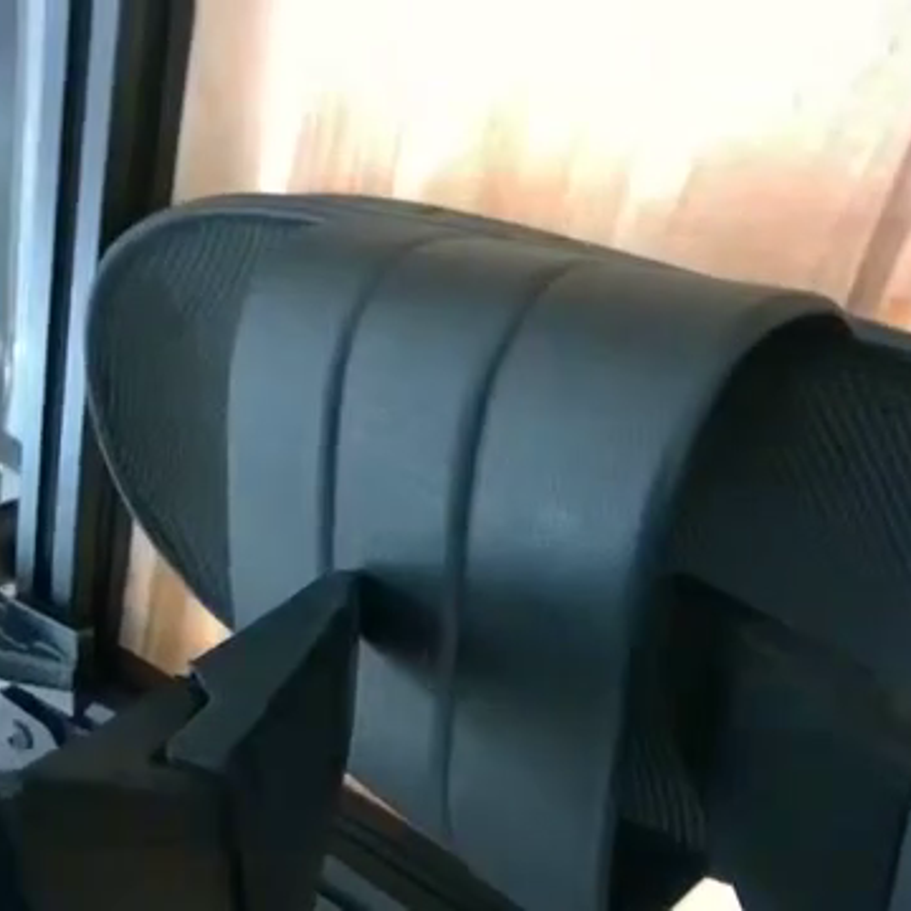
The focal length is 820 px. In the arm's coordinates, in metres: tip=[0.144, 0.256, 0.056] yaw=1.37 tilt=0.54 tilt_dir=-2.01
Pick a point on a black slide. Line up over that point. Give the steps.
Black slide: pixel (633, 507)
Spot straight below the gripper: (510, 607)
Gap right in the image ~ 0.020 m
Gap up in the image ~ 0.019 m
Image right, in the arm's axes = (cos(yaw), sin(yaw)) = (cos(1.37), sin(1.37)) = (0.199, 0.980)
Image up, in the arm's axes = (-sin(yaw), cos(yaw)) = (-0.980, 0.199)
Move = gap right * image right + gap up * image up = 0.020 * (0.199, 0.980) + 0.019 * (-0.980, 0.199) = (-0.015, 0.023) m
Target = tip + move = (0.144, 0.256) + (-0.015, 0.023) = (0.129, 0.279) m
Length of the move = sqrt((-0.015)**2 + 0.023**2) = 0.027 m
Lined up before moving (within 0.02 m)? 0.027 >= 0.02, so no
